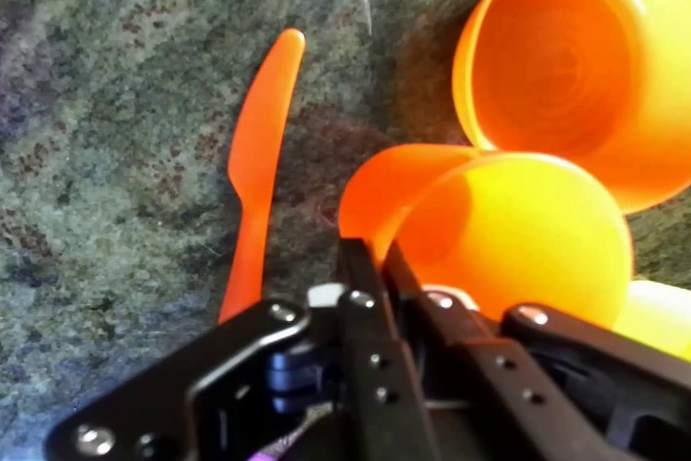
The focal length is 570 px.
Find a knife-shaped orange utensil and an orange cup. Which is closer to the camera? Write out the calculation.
Knife-shaped orange utensil: at (255, 163), depth ≈ 26.3 cm
Orange cup: at (501, 224), depth ≈ 22.3 cm
Compare the depths: 22.3 < 26.3
Closer to the camera: orange cup
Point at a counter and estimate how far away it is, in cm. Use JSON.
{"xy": [96, 231], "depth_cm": 26.8}
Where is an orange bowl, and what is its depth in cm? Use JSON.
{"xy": [591, 66], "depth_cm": 26.5}
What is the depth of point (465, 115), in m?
0.232
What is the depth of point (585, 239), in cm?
18.3
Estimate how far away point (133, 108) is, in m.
0.257
